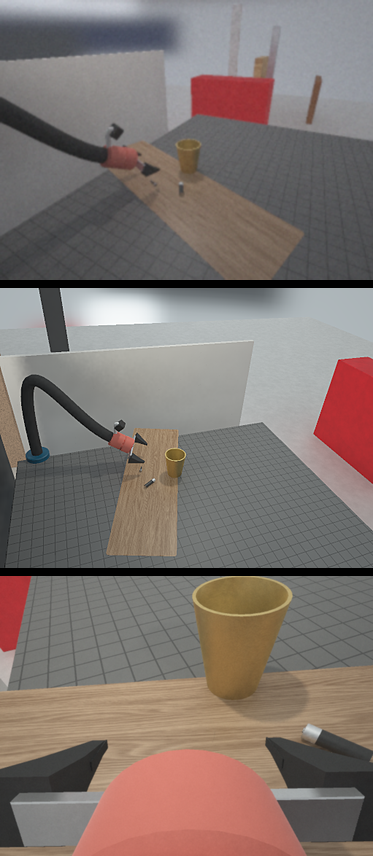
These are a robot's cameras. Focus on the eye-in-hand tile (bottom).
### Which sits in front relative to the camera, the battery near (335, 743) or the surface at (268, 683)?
the battery near (335, 743)

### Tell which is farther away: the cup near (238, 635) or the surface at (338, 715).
the surface at (338, 715)

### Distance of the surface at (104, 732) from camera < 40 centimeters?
yes

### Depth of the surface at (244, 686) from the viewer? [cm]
~23.2 centimeters

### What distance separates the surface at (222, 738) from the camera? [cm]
~21.7 centimeters

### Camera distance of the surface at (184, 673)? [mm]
~284 millimeters

